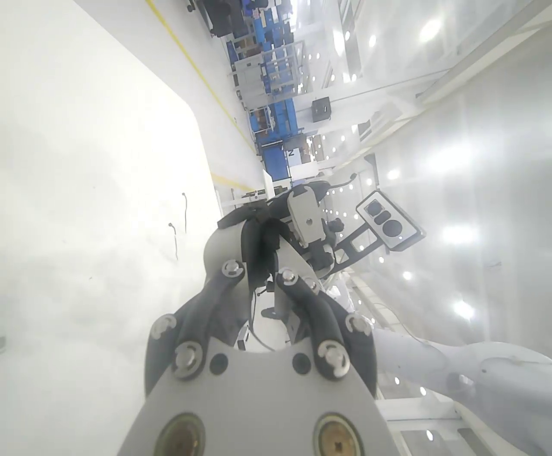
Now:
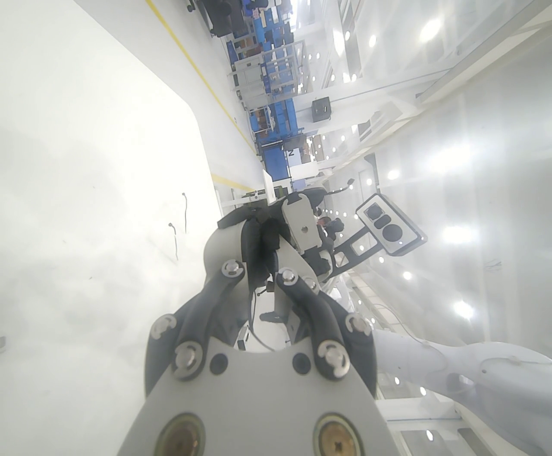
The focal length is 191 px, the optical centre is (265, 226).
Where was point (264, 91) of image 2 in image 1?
[264, 91]
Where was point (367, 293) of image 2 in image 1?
[367, 293]
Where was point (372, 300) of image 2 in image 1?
[372, 300]
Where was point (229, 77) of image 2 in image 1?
[229, 77]
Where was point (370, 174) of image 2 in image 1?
[370, 174]
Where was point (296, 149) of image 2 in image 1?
[296, 149]
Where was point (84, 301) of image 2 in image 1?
[85, 300]
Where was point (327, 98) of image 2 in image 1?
[327, 98]
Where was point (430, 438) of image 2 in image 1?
[430, 438]
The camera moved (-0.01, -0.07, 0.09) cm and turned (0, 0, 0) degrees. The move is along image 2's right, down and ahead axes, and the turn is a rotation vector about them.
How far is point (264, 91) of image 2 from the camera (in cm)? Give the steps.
Same point in image 1: (264, 91)
Lens distortion: small
Without the rotation = (264, 91) rotated by (0, 0, 0) degrees = (264, 91)
Disparity in x = 264 - 264 = 0 px, too small to triangulate
Depth ≈ 507.2 cm
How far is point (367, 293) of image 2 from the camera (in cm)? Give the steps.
Same point in image 1: (367, 293)
Lens distortion: small
Without the rotation = (367, 293) rotated by (0, 0, 0) degrees = (367, 293)
Disparity in x = 367 - 367 = 0 px, too small to triangulate
Depth ≈ 553.2 cm
